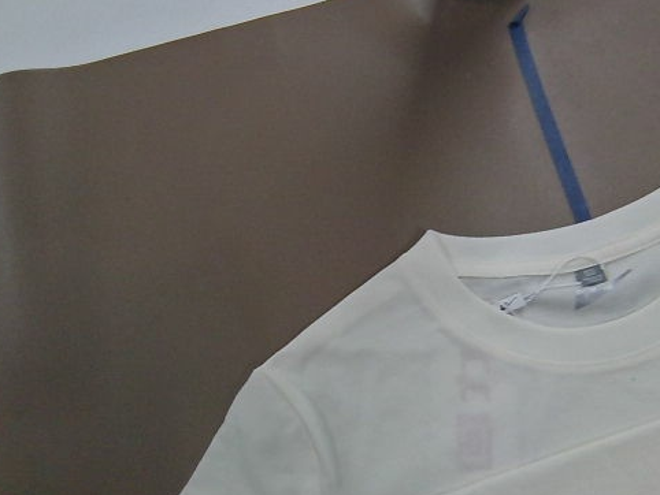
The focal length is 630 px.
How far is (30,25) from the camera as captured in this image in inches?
24.76

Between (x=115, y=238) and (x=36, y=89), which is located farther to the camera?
(x=36, y=89)

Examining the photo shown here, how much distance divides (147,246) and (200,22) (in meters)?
0.28

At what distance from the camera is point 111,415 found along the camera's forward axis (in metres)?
0.38

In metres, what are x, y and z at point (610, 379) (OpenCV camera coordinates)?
(0.156, 0.074, 0.345)

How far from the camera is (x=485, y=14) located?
43.9 cm

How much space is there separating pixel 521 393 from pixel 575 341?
4.4 cm

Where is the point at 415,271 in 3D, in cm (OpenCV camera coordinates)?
(5.2, 1.5, 38.1)

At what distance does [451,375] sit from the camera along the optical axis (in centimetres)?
35.7

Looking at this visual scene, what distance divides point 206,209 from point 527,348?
0.22 metres

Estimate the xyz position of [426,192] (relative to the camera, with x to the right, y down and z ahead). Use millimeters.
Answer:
(61, -35, 400)

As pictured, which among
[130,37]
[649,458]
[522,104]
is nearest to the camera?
[649,458]

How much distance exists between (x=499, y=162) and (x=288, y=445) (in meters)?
0.22

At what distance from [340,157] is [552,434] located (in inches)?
8.37

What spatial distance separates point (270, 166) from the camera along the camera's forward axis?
0.42 metres

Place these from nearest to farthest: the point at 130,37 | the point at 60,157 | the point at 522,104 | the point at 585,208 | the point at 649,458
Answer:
1. the point at 649,458
2. the point at 585,208
3. the point at 522,104
4. the point at 60,157
5. the point at 130,37

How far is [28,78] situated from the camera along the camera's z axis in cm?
47.3

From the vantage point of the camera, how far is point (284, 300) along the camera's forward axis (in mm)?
389

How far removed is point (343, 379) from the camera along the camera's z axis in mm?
366

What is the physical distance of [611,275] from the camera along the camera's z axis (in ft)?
1.20

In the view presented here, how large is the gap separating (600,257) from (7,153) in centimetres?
40.0

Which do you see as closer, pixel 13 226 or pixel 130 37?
pixel 13 226

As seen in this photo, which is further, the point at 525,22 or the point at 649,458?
the point at 525,22
